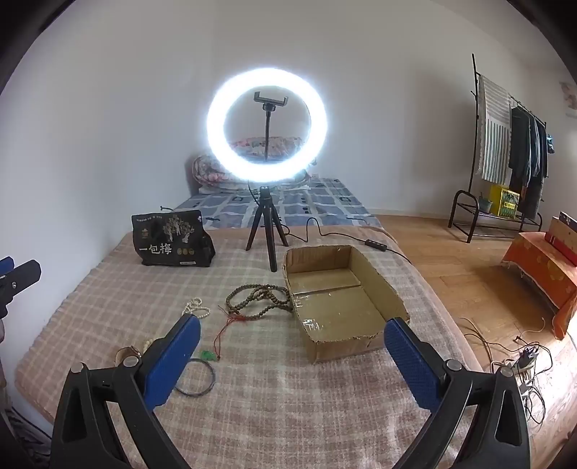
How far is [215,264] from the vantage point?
564 mm

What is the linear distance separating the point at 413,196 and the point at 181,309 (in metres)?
2.037

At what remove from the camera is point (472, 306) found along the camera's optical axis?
0.799 metres

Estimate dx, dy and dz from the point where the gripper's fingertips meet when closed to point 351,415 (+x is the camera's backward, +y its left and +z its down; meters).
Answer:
(-0.096, -0.079, 0.182)

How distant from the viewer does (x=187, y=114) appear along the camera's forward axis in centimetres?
109.0

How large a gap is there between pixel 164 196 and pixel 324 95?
137.3 centimetres

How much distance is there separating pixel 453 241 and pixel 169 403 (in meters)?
1.930

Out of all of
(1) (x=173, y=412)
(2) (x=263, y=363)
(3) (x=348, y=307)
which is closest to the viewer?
(1) (x=173, y=412)

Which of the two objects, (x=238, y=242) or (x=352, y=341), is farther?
(x=238, y=242)

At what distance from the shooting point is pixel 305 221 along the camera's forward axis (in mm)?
853

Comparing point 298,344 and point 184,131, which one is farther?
point 184,131

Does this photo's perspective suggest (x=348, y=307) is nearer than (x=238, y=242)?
Yes

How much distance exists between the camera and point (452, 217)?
1.616m

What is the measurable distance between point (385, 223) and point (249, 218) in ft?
4.094

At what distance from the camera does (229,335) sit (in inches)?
14.00

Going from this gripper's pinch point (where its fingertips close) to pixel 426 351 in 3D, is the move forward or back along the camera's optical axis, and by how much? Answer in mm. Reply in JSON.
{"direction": "back", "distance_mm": 60}

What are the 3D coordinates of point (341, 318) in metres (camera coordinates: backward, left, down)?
(-0.385, -0.094, 0.124)

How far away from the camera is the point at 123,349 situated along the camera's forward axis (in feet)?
0.968

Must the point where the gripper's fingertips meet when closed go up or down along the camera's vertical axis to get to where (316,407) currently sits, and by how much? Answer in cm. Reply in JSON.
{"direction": "down", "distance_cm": 17.4}

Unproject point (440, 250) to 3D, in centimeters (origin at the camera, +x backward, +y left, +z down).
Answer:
(-129.4, -104.8, 0.2)

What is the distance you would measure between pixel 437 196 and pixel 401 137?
691 millimetres

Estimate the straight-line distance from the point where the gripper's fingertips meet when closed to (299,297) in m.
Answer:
0.316

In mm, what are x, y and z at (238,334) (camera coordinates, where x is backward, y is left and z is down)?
(-359, 89, 146)

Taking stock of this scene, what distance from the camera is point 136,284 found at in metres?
0.466

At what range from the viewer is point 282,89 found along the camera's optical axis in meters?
0.380

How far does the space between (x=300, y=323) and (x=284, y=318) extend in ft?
0.320

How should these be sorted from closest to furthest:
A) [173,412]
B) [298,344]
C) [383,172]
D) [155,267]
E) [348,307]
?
1. [173,412]
2. [298,344]
3. [348,307]
4. [155,267]
5. [383,172]
